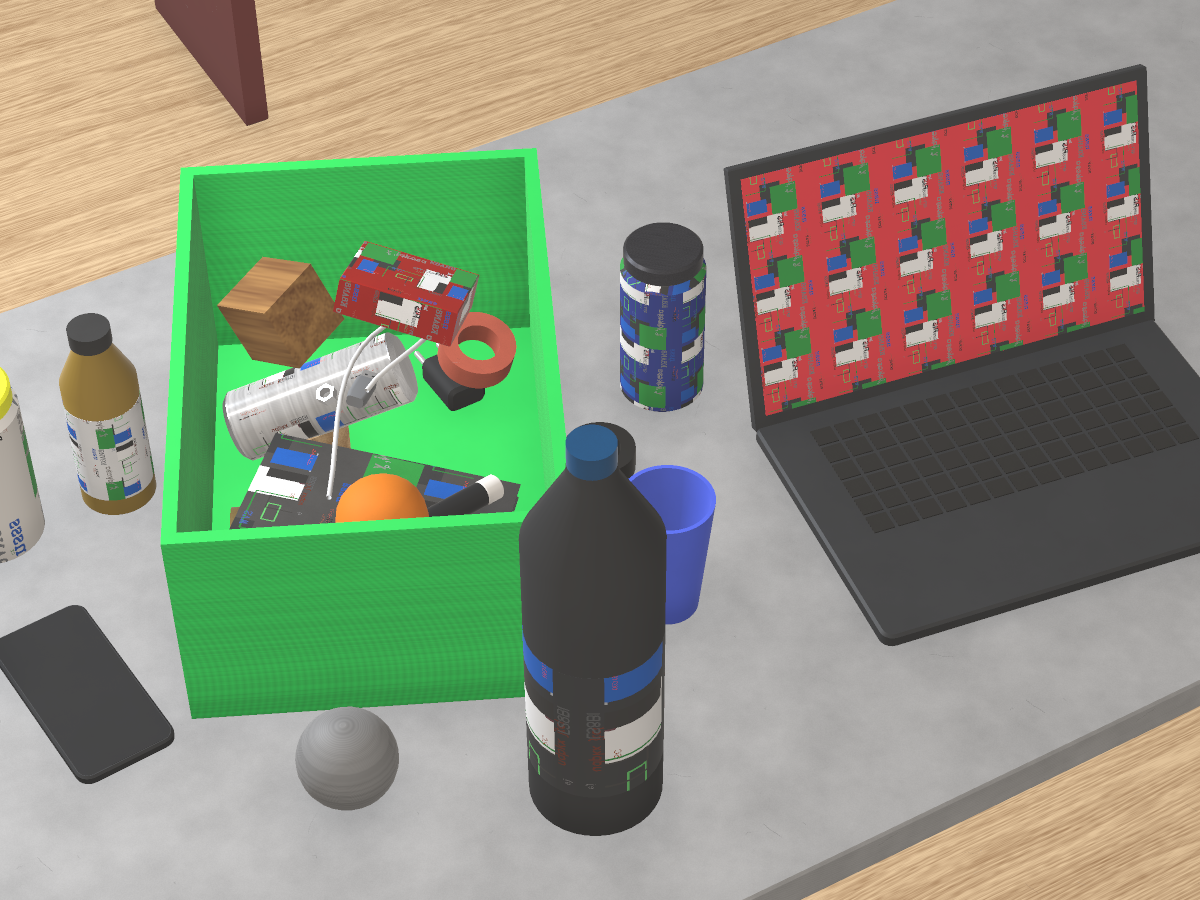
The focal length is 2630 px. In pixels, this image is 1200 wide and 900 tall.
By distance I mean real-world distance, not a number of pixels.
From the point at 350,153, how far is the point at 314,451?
4.802 ft

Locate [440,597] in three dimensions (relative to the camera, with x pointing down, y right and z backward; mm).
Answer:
(95, -103, -1699)

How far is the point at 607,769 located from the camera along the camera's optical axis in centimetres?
164.5

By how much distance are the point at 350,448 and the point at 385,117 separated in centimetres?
147.0

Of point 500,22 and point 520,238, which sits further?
point 500,22

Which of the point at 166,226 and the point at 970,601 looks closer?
the point at 970,601

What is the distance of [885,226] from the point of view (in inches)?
75.26

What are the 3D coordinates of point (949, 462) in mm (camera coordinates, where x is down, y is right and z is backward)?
(9, 255, -1914)

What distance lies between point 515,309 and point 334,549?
1.362 ft

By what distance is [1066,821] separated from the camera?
2529 millimetres

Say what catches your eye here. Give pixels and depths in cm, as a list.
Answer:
- can (298, 401): 187.6 cm

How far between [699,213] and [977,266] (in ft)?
0.919

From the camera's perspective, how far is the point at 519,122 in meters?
3.321

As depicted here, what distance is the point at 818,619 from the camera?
182.3 centimetres

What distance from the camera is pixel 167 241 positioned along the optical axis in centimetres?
315.8

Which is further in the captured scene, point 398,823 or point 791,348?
point 791,348

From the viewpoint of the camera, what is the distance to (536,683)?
1613 mm

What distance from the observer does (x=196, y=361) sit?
1.847m
